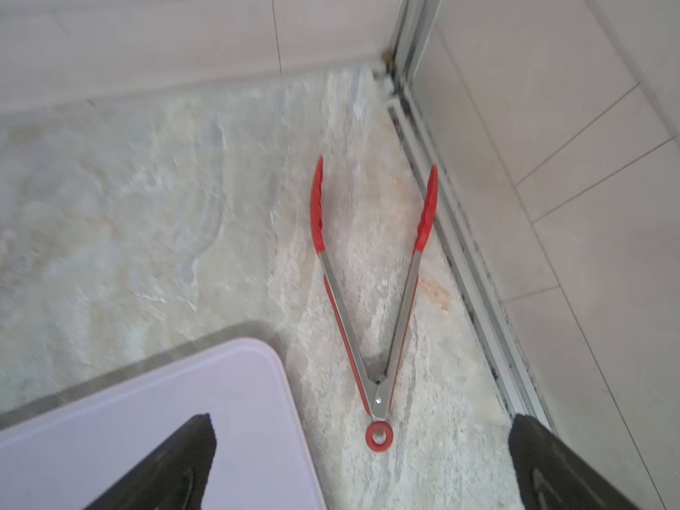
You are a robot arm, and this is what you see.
(1) Which way should you move, and how far in each direction, so you point directly at the lilac tray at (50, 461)? Round it.
Solution: I'd say 23 centimetres to the left and 14 centimetres down.
(2) Range to the lilac tray? Round it.
Solution: The camera is 23 centimetres from the lilac tray.
